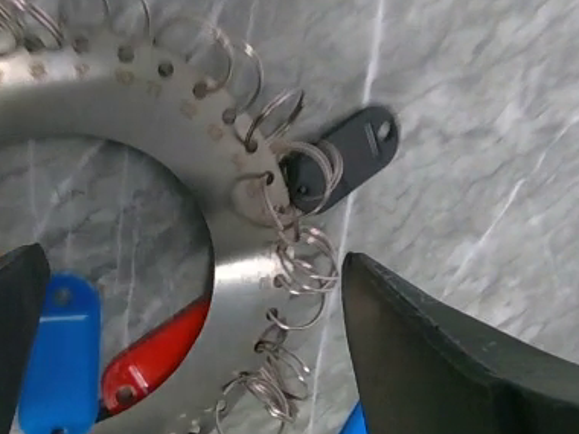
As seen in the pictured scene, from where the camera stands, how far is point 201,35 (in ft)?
0.529

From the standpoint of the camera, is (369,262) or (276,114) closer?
(369,262)

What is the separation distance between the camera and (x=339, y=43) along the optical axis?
0.610 feet

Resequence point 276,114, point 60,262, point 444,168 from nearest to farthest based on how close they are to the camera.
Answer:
point 60,262, point 276,114, point 444,168

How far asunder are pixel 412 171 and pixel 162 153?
0.095 metres

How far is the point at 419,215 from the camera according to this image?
226 millimetres

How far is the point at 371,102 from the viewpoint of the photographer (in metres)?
0.199

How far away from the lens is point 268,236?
0.190m

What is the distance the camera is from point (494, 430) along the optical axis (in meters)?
0.073

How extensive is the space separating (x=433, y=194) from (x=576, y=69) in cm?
8.2

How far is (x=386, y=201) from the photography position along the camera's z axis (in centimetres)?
21.5

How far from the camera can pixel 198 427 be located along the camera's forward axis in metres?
0.198

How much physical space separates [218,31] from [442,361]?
0.369 ft

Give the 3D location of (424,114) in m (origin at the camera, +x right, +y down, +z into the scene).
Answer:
(0.046, -0.036, 0.213)

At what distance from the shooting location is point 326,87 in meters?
0.188

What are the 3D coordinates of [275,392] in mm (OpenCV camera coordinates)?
(-5, 61, 214)

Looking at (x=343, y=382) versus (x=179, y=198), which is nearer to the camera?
(x=179, y=198)

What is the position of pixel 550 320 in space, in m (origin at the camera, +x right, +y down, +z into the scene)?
(0.118, 0.047, 0.289)

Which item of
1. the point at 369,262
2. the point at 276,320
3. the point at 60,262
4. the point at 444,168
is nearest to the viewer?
the point at 369,262

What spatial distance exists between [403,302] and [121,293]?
9.2cm

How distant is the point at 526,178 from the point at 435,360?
0.180 metres

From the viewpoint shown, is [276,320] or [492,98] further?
[492,98]

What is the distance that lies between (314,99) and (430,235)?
3.00 inches
